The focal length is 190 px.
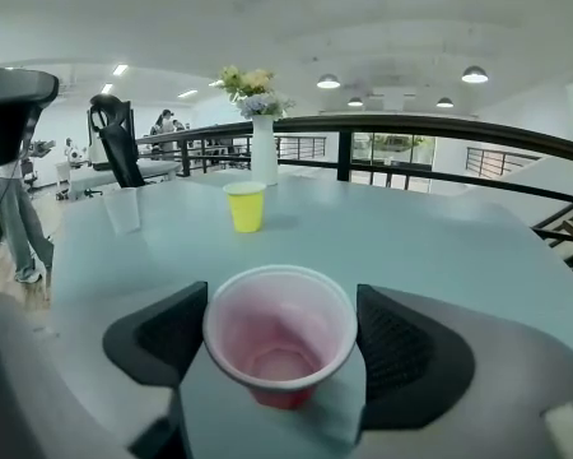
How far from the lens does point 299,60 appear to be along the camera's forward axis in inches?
150.49

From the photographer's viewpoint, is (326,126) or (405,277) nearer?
(405,277)

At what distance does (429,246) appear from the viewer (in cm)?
28.2

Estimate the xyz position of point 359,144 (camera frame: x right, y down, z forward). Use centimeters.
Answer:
(272.4, -303.1, 636.5)

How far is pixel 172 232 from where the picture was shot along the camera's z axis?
13.10 inches

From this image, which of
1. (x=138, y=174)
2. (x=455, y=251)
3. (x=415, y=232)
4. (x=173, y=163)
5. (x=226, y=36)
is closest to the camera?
(x=455, y=251)

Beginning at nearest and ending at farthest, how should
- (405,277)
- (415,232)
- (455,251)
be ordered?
(405,277)
(455,251)
(415,232)

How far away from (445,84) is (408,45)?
1786 mm

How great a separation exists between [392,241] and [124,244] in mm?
464

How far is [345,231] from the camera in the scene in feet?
1.129

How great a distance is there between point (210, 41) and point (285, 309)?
4.196m

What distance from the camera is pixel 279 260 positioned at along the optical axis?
26.8 cm

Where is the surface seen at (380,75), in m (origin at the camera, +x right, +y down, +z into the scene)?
(2.646, -4.091, 3.954)

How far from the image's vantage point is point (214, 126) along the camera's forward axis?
1.178m

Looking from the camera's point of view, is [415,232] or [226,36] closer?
[415,232]

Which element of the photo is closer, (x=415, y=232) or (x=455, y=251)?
(x=455, y=251)

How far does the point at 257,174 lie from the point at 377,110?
663.0cm

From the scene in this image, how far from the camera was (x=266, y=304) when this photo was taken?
0.105 metres

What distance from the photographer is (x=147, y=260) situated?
251 mm

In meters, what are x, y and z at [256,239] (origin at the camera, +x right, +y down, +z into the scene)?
(-0.050, 0.016, 0.322)

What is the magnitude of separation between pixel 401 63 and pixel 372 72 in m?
0.837

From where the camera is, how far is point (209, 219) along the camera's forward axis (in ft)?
1.280

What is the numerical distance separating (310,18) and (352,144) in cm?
404.5
